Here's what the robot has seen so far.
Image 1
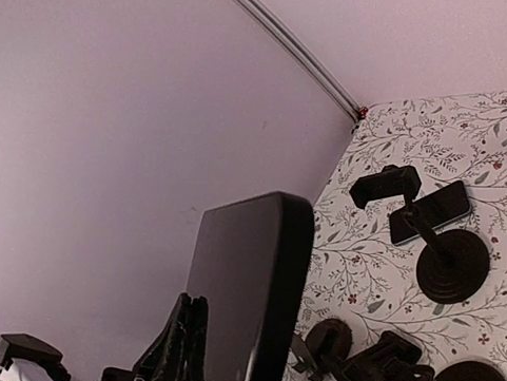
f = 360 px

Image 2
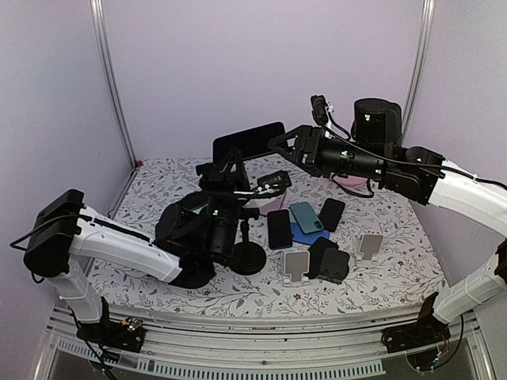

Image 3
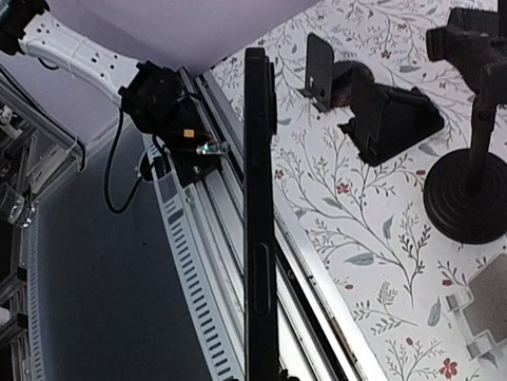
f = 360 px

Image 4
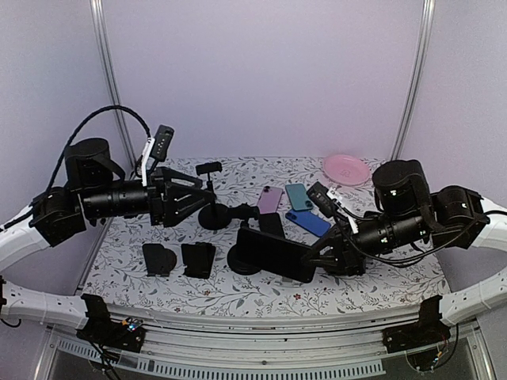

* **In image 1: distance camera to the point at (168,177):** 71.1 centimetres
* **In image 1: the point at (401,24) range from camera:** 57.7 centimetres
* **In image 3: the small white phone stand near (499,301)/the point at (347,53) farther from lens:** the point at (347,53)
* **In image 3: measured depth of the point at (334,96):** 48.7 centimetres
